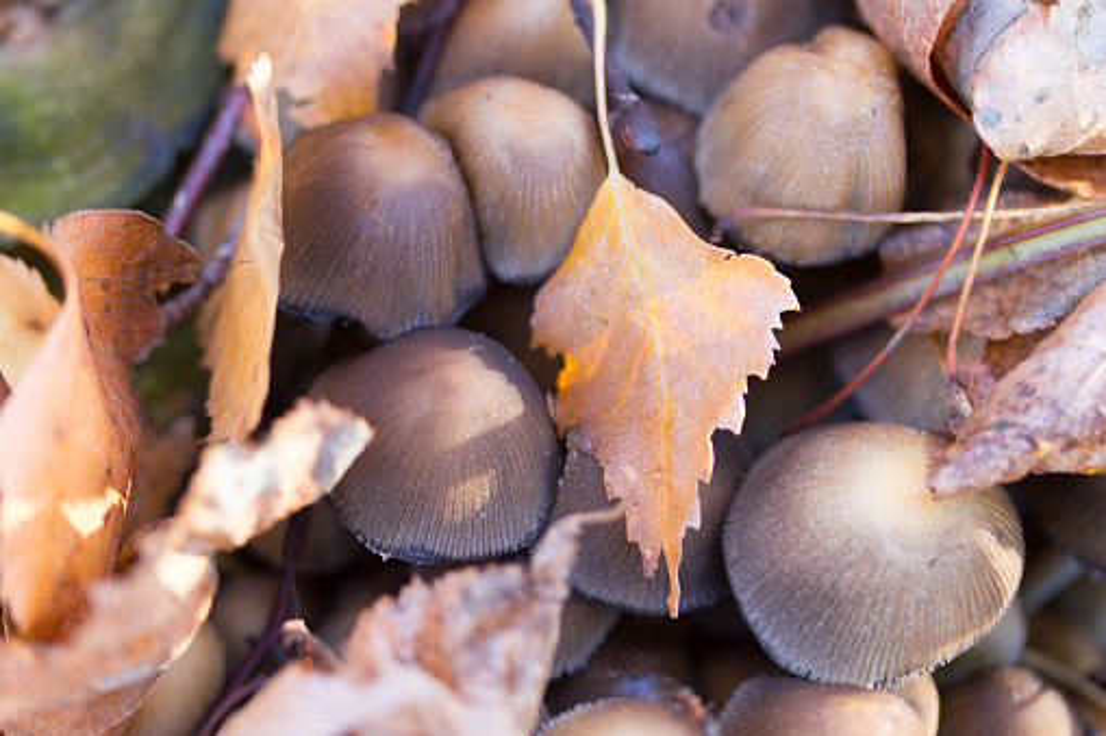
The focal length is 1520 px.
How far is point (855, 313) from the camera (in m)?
0.179
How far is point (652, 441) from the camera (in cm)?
15.2
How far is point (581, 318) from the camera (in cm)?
15.9
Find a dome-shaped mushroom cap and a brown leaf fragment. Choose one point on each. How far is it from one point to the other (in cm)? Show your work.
Dome-shaped mushroom cap: pixel (865, 556), depth ~ 15.0 cm
Brown leaf fragment: pixel (655, 354), depth ~ 15.4 cm
Offset across the image ~ 2.9 cm
Depth offset = 15.4 - 15.0 = 0.4 cm
Total distance = sqrt(offset across the image**2 + depth offset**2) = sqrt(2.9**2 + 0.4**2) = 2.9 cm
